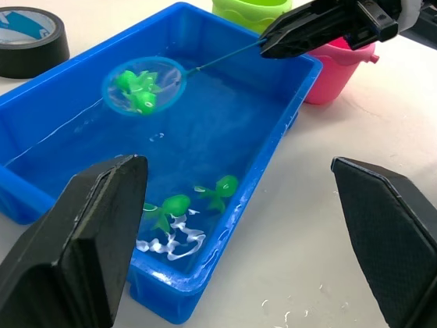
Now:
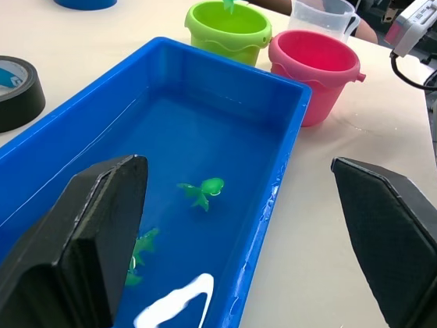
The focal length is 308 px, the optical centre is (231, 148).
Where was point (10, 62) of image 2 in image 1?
[41, 14]
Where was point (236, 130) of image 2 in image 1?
[245, 99]
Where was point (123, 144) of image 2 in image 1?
hidden
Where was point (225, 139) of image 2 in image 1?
[234, 105]
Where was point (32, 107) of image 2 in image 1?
[56, 57]
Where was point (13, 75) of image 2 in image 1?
[42, 27]
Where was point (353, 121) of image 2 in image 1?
[363, 105]
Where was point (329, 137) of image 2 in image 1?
[337, 116]
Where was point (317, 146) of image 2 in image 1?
[323, 123]
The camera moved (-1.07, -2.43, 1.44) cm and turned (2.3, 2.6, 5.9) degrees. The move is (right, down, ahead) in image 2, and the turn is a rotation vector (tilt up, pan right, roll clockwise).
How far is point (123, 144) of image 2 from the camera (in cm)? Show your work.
Match in image 1: hidden, so can't triangulate
Estimated depth ≈ 30.4 cm
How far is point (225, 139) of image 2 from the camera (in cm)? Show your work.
Match in image 1: (234, 105)
Lens distortion: small
With the camera's turn undone = (234, 105) rotated by (-2.3, -2.6, -5.9) degrees = (216, 118)
Disparity in y = 118 - 139 = -21 px
Pixels from centre = 118 - 148 = -30 px
Depth = (focal length × move down - pixels from centre × move ahead) / disparity = (308 × (-2.43) - (-30) × 1.44) / (-21) = (-748.44 - (-43.2)) / (-21) = -705.24 / (-21) = 33.6 cm
